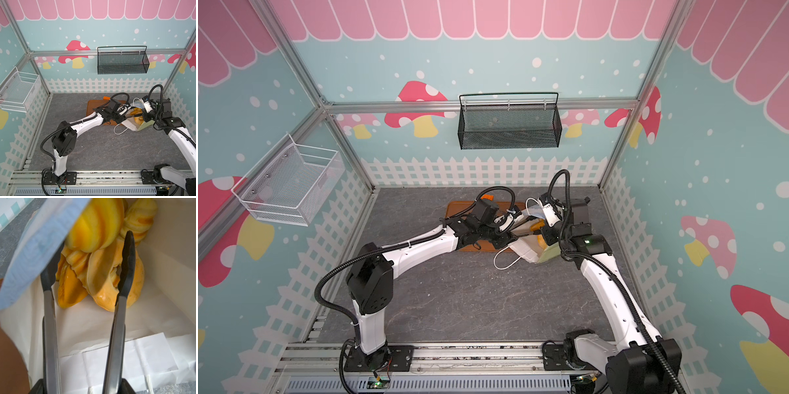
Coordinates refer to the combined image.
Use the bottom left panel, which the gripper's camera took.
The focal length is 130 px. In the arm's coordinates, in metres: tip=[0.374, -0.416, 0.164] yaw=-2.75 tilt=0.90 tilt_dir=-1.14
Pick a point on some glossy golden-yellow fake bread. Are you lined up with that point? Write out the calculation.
Glossy golden-yellow fake bread: at (96, 224)
Spot straight below the gripper: (84, 381)
Gap right in the image ~ 0.017 m
Gap up in the image ~ 0.134 m
Image right, in the arm's axes = (cos(yaw), sin(yaw)) = (cos(-2.75), sin(-2.75)) = (-0.924, -0.382)
Image up, in the arm's axes = (-sin(yaw), cos(yaw)) = (0.382, -0.924)
Move = gap right * image right + gap up * image up = 0.017 * (-0.924, -0.382) + 0.134 * (0.382, -0.924) = (0.035, -0.130) m
Goal = tip + move = (0.374, -0.416) + (0.035, -0.130) = (0.409, -0.546) m
Distance to move = sqrt(0.035**2 + (-0.130)**2) = 0.135 m
Lined up (within 0.02 m)? 0.135 >= 0.02, so no
